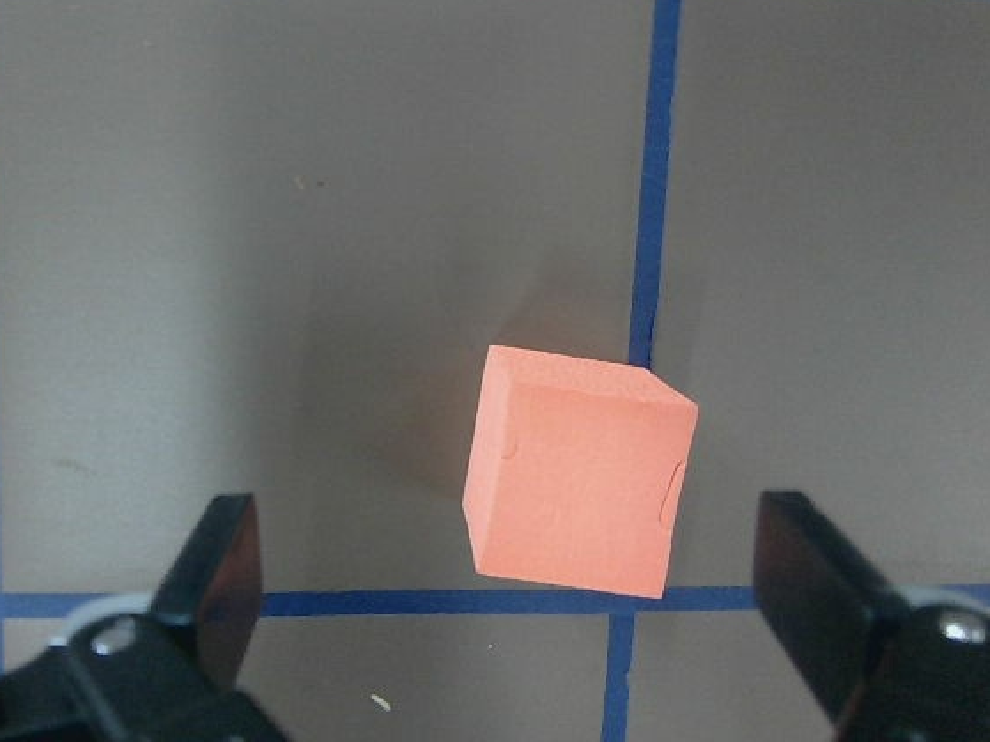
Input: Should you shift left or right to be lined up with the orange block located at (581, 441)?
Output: Right, no doubt.
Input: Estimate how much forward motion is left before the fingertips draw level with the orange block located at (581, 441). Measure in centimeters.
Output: 9.2 centimeters along the approach axis.
